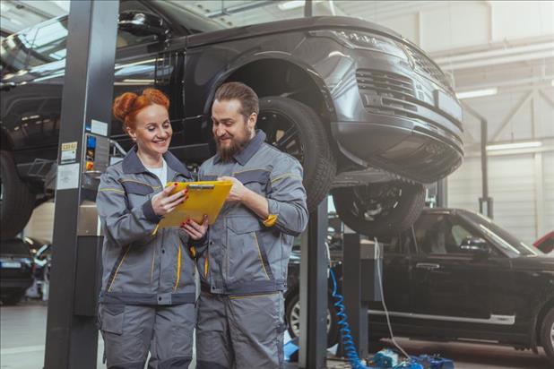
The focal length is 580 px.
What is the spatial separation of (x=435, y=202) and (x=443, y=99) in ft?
15.7

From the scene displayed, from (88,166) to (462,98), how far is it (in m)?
10.5

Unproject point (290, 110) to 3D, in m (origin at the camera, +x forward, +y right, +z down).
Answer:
(2.77, 0.07, -0.35)

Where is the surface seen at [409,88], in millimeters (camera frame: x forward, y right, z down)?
(2803, 636, -463)

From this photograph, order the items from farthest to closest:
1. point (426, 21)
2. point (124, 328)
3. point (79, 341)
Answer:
point (426, 21)
point (79, 341)
point (124, 328)

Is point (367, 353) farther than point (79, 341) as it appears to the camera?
Yes

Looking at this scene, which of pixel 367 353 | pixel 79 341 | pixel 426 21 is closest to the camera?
pixel 79 341

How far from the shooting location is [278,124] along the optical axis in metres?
2.97

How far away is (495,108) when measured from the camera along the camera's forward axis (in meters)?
12.0

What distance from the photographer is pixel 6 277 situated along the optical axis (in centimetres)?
869

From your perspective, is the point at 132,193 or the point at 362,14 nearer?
the point at 132,193

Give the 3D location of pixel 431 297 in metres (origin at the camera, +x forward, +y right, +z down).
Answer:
(5.12, 1.36, 1.00)

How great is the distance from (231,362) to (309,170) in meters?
1.09

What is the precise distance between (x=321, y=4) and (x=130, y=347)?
26.0 feet

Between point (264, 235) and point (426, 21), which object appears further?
point (426, 21)

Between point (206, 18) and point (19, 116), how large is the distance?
61.5 inches

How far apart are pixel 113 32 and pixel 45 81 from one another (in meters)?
1.43

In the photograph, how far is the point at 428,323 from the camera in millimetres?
5094

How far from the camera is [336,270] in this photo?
557 centimetres

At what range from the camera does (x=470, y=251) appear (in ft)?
16.5

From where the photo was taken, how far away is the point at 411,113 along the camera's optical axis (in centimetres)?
278

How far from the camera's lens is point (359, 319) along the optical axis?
4598 mm

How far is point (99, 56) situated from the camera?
106 inches
